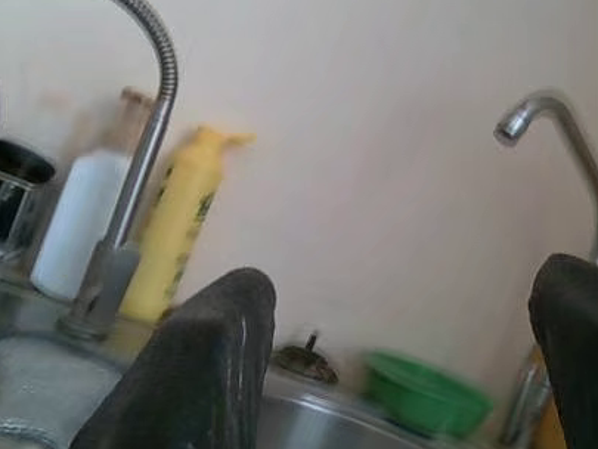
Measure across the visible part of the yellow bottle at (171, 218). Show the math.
Real size ~ 4.9 cm
Edges: (151, 208), (199, 232)
Apparent size = sqrt((199 - 151)**2 + (232 - 208)**2) = 54 px
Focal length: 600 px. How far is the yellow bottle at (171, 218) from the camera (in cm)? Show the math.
Depth = focal length * real size / apparent size = 600 * 4.9 / 54 = 54.4 cm
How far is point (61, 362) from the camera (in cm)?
38.8
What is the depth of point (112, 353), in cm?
43.3
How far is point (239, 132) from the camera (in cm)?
60.7
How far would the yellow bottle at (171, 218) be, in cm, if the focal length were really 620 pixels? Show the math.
Depth = focal length * real size / apparent size = 620 * 4.9 / 54 = 56.3 cm
